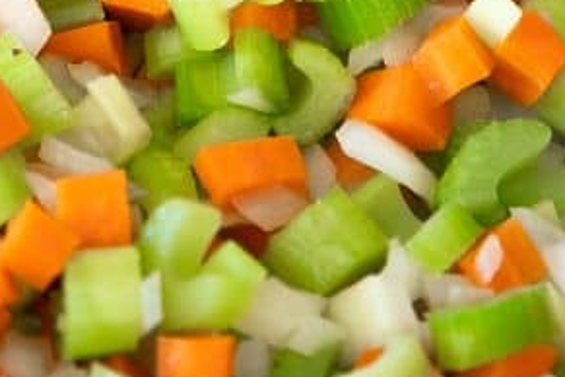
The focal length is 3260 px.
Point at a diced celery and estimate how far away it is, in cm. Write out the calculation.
Location: (329, 245)
Edges: (268, 269), (381, 228)
Size in pixels = sqrt((381 - 268)^2 + (269 - 228)^2) = 120 px
True size: about 1.9 cm
Depth = focal length * true size / size in pixels = 3260 * 1.9 / 120 = 51.6 cm
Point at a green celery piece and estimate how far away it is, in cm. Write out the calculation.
Location: (492, 329)
Edges: (435, 348), (550, 309)
Size in pixels = sqrt((550 - 435)^2 + (348 - 309)^2) = 121 px
True size: about 1.8 cm
Depth = focal length * true size / size in pixels = 3260 * 1.8 / 121 = 48.5 cm
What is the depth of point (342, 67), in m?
0.537
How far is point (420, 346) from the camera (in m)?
0.496
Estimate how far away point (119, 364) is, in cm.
49.7
